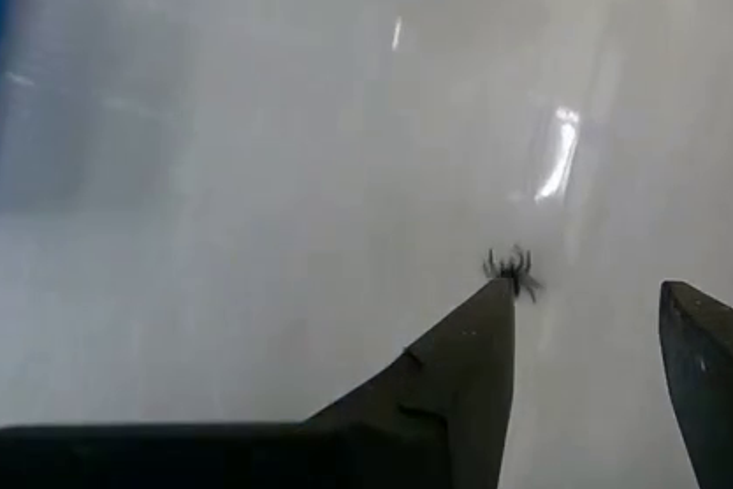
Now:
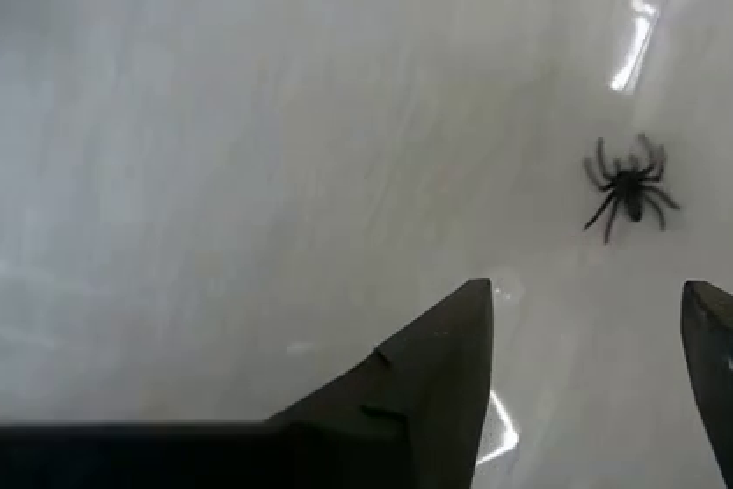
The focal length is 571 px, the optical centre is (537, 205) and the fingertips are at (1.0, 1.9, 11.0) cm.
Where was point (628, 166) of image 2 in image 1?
[508, 265]
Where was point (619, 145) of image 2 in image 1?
[502, 252]
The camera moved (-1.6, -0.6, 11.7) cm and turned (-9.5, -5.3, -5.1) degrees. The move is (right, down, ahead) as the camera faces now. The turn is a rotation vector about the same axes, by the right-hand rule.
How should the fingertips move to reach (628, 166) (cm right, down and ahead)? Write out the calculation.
In image 1: (508, 265)
Lens distortion: small
Corrected for the turn = (508, 265) rotated by (9.5, 5.3, 5.1) degrees = (560, 170)
Disparity in x = 560 - 628 = -68 px
Pixels from centre = 560 - 537 = 23 px
Depth = (focal length × move right - pixels from centre × move ahead) / disparity = (571 × (-1.6) - 23 × 11.7) / (-68) = (-913.6 - 269.1) / (-68) = -1182.7 / (-68) = 17.4 cm
Right of the camera = (x - centre x) × depth / focal length = (628 - 537) × 17.4 / 571 = 2.8 cm
Down from the camera = (y - centre y) × depth / focal length = (166 - 205) × 17.4 / 571 = -1.2 cm
Offset = (right, down, depth) - fingertips = (2.8, -1.2, 17.4) - (1.0, 1.9, 11.0) = (1.8, -3.1, 6.4) cm
Would closing now pinch that exact spot? no
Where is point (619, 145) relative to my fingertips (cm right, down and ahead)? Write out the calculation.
In image 1: (502, 252)
Lens distortion: small
Corrected for the turn = (502, 252) rotated by (9.5, 5.3, 5.1) degrees = (555, 156)
Disparity in x = 555 - 619 = -64 px
Pixels from centre = 555 - 537 = 18 px
Depth = (focal length × move right - pixels from centre × move ahead) / disparity = (571 × (-1.6) - 18 × 11.7) / (-64) = (-913.6 - 210.6) / (-64) = -1124.2 / (-64) = 17.6 cm
Right of the camera = (x - centre x) × depth / focal length = (619 - 537) × 17.6 / 571 = 2.5 cm
Down from the camera = (y - centre y) × depth / focal length = (145 - 205) × 17.6 / 571 = -1.8 cm
Offset = (right, down, depth) - fingertips = (2.5, -1.8, 17.6) - (1.0, 1.9, 11.0) = (1.5, -3.7, 6.6) cm
Would closing now pinch that exact spot? no
